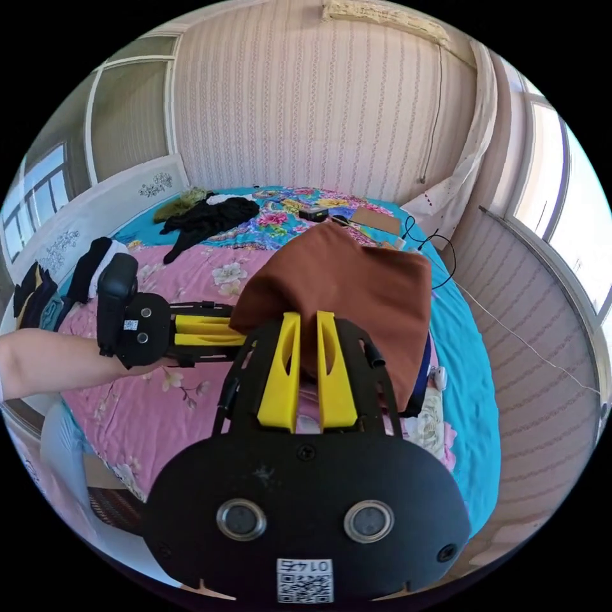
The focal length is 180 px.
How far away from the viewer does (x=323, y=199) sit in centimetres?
101.6

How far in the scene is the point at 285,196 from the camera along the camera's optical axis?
1.043 meters

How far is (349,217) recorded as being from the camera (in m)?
0.843

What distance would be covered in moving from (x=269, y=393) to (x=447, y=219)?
1.594 m

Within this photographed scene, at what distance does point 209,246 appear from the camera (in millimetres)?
615

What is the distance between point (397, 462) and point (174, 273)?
2.237ft

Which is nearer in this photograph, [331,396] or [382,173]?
[331,396]

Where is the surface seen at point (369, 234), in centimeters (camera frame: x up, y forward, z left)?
(36.5, 75.9, -29.4)

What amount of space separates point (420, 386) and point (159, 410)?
498mm

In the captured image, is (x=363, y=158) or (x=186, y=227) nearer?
(x=186, y=227)

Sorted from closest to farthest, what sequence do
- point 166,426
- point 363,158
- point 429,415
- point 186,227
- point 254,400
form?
1. point 254,400
2. point 166,426
3. point 429,415
4. point 186,227
5. point 363,158

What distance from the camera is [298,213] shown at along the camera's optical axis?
2.724 feet

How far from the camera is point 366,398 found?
65mm

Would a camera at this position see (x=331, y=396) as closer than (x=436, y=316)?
Yes

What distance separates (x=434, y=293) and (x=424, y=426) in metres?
0.427

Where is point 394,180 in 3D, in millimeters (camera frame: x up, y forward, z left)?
(1015, 1049, -679)

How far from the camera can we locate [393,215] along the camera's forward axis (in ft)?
3.164

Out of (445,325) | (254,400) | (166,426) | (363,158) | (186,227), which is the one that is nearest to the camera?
(254,400)

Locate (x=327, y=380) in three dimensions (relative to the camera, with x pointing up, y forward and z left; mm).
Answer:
(-29, 73, -9)

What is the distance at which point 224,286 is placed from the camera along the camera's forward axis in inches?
18.31

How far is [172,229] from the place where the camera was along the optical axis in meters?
0.733

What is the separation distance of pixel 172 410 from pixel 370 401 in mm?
373

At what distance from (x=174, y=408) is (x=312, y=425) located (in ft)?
0.862
